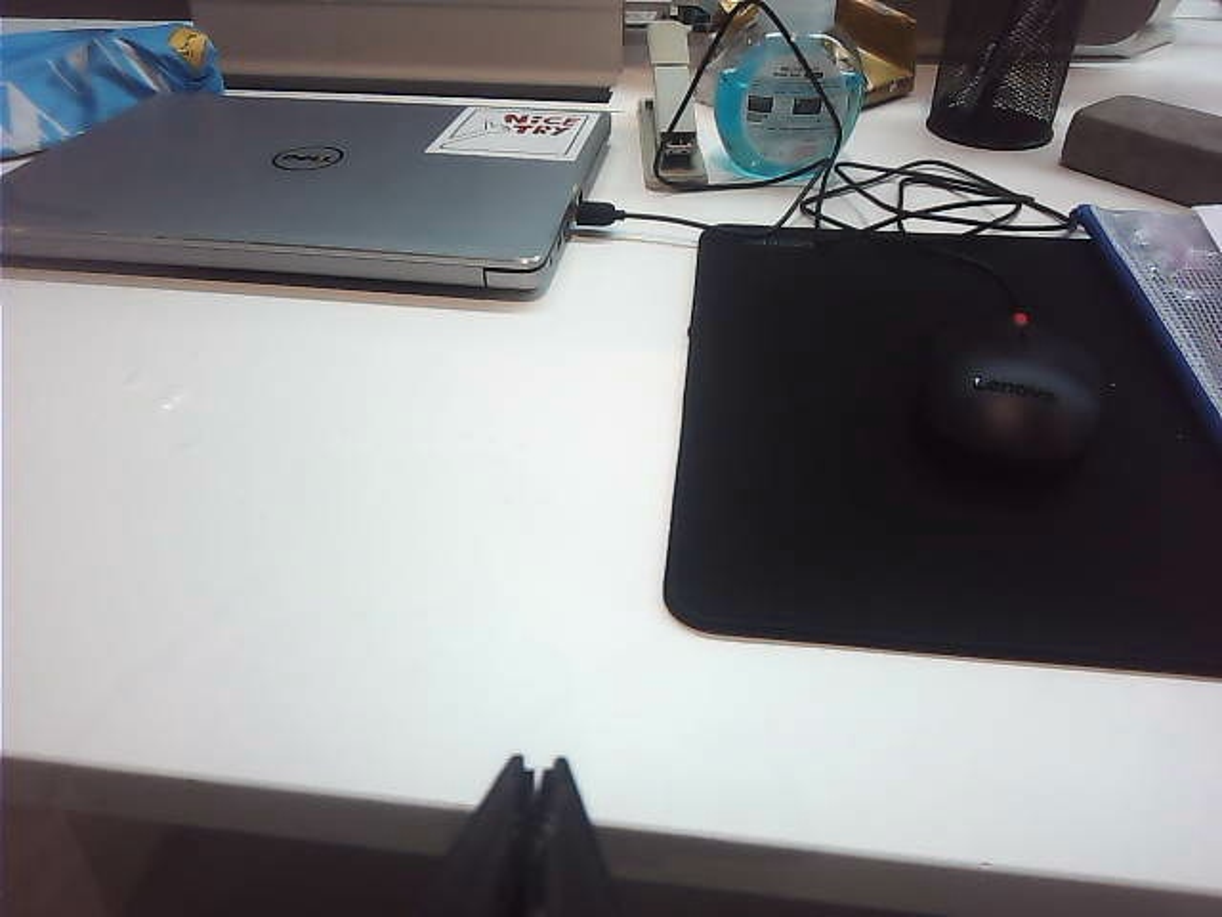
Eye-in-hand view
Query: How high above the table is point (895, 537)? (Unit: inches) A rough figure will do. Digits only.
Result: 0
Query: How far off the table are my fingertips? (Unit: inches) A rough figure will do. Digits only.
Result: 4
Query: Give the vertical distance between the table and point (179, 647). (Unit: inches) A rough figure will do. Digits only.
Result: 0
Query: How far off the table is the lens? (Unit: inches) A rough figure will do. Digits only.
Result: 8
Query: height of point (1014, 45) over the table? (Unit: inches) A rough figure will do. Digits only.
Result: 2
